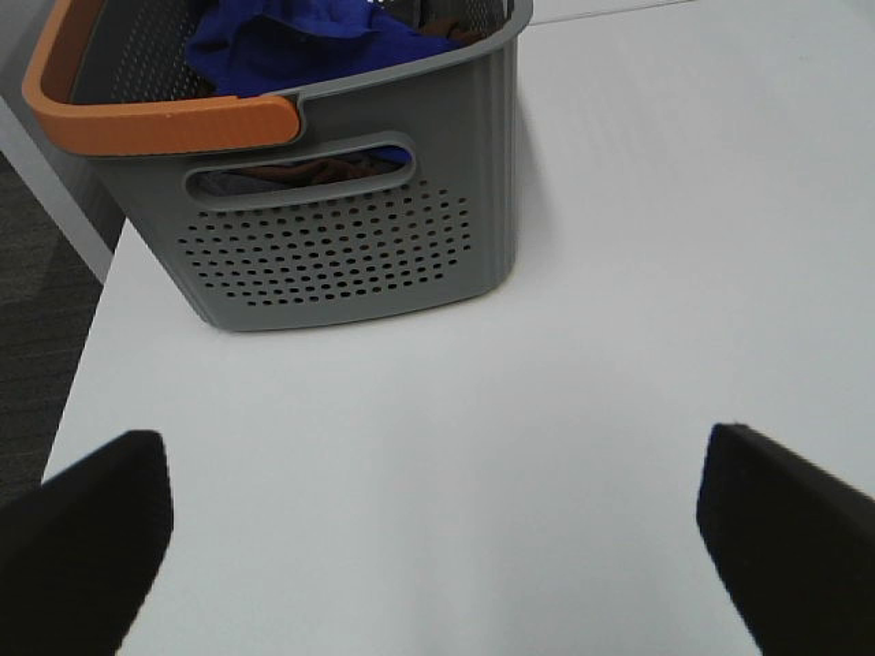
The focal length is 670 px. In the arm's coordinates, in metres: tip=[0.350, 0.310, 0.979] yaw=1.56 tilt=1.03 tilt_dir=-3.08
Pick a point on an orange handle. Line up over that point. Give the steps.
Orange handle: at (151, 120)
Where the gripper would land: below the picture
Offset right in the picture ~ -0.138 m
Offset up in the picture ~ 0.207 m
Picture right, in the arm's axes = (cos(yaw), sin(yaw)) = (cos(1.56), sin(1.56)) = (0.011, 1.000)
Picture up, in the arm's axes = (-sin(yaw), cos(yaw)) = (-1.000, 0.011)
Move = offset right * picture right + offset up * picture up = -0.138 * (0.011, 1.000) + 0.207 * (-1.000, 0.011) = (-0.209, -0.136) m
New position = tip + move = (0.350, 0.310) + (-0.209, -0.136) = (0.141, 0.174) m
Length of the move = sqrt((-0.209)**2 + (-0.136)**2) = 0.249 m
Already lined up (within 0.02 m)? 0.249 >= 0.02, so no
